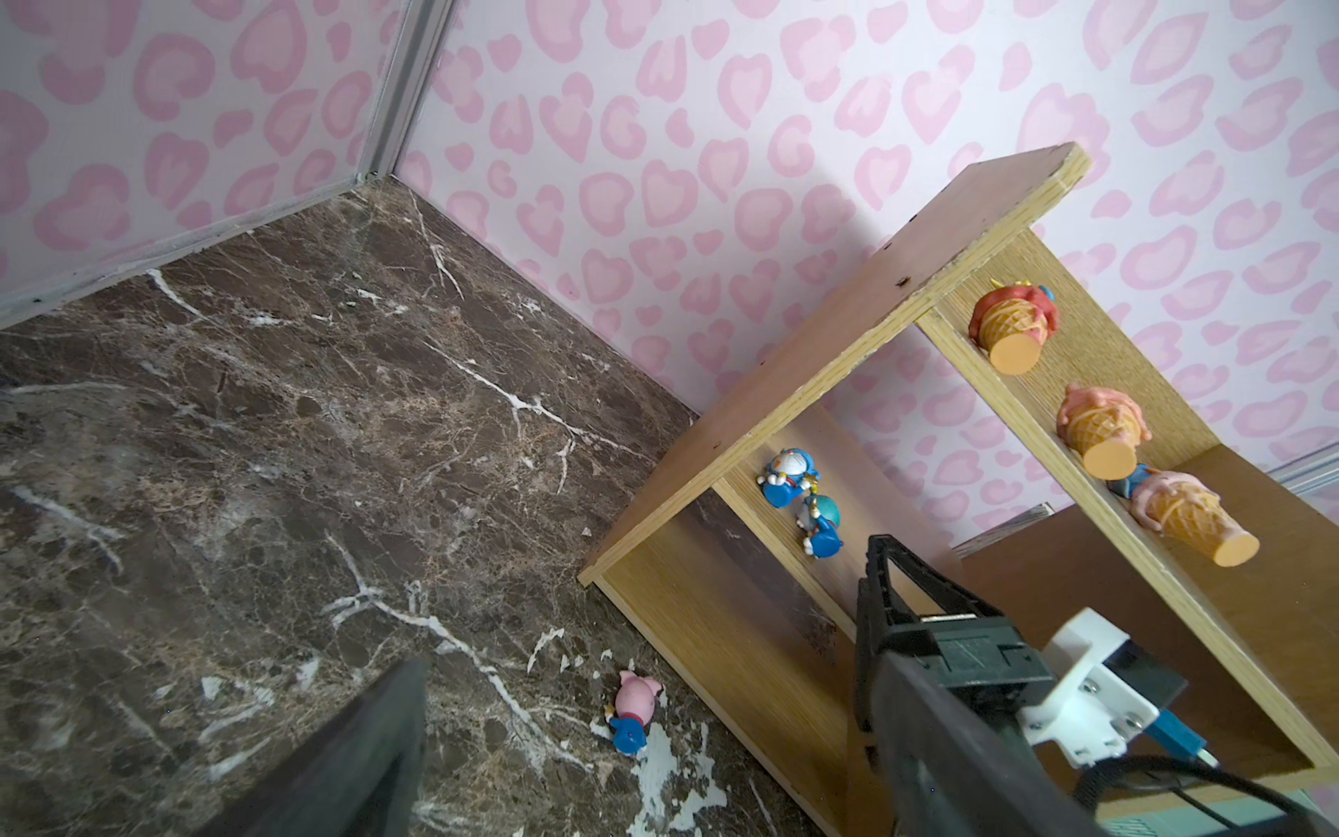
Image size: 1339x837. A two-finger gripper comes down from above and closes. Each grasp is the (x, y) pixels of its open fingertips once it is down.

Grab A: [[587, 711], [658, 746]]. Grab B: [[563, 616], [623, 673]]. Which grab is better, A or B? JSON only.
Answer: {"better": "A", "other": "finger_hits_object"}

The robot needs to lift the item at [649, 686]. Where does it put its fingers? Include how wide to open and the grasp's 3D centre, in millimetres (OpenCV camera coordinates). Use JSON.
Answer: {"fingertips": [[600, 700], [650, 727]], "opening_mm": 47, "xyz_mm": [-21, 212, 357]}

